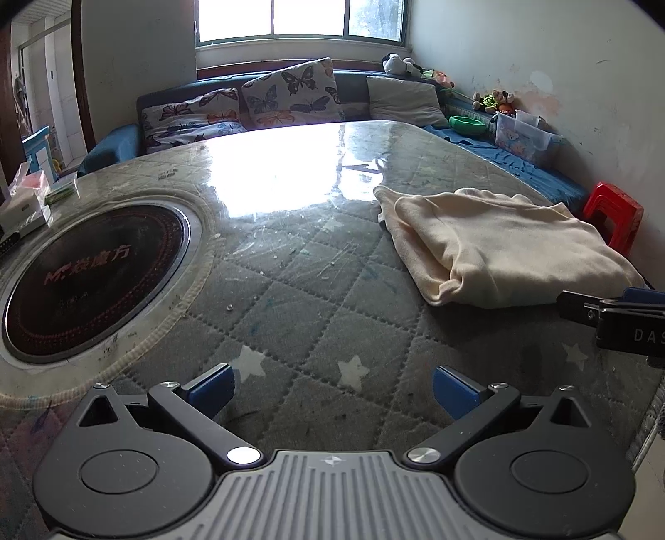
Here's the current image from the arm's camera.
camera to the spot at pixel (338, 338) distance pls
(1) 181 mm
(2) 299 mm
1
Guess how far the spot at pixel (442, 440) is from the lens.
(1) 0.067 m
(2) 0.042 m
1
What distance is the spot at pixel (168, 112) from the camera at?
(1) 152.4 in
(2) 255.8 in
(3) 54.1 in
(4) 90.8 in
3
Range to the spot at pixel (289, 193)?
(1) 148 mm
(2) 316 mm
2
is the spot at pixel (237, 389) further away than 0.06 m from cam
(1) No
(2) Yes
2
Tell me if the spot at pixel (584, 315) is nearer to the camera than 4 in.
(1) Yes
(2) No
2
